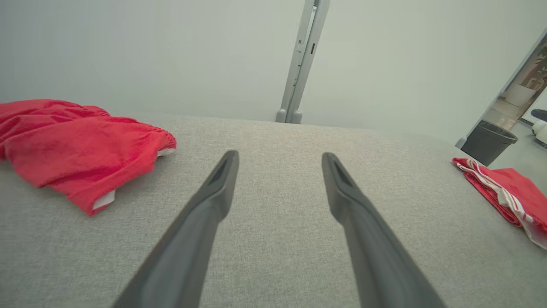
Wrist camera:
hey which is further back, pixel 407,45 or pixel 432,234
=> Pixel 407,45
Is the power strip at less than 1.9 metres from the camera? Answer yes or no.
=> Not in the image
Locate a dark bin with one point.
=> 487,143
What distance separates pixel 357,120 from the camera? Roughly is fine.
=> Roughly 0.97 metres
